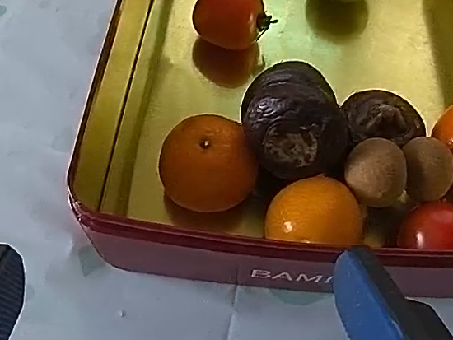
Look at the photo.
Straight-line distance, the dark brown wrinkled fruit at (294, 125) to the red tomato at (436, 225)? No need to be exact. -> 6 centimetres
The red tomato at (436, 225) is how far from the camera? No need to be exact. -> 16 centimetres
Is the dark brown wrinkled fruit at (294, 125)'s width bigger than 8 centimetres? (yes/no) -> no
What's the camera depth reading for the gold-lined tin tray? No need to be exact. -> 24 centimetres
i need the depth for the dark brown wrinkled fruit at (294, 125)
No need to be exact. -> 17 centimetres
